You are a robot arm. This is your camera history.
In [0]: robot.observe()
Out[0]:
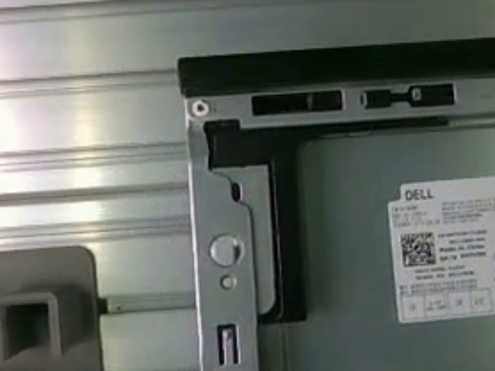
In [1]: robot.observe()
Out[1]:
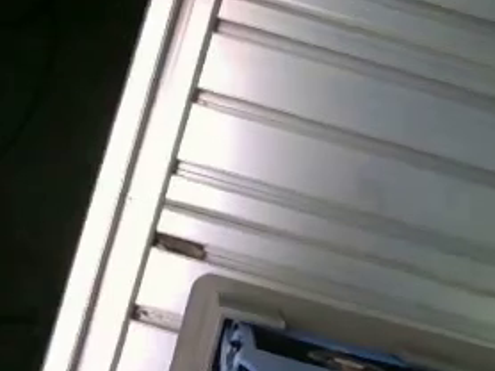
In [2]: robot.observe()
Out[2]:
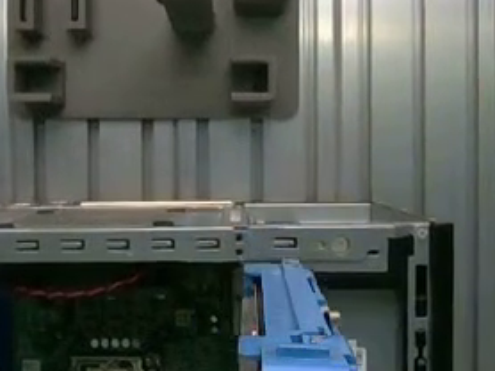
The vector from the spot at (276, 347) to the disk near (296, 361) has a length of 0.010 m.
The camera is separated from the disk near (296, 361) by 0.143 m.
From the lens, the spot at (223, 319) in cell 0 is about 0.202 m away.
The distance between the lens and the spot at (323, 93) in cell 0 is 0.209 m.
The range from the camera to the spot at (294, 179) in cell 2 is 0.516 m.
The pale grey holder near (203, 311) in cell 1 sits 0.363 m from the camera.
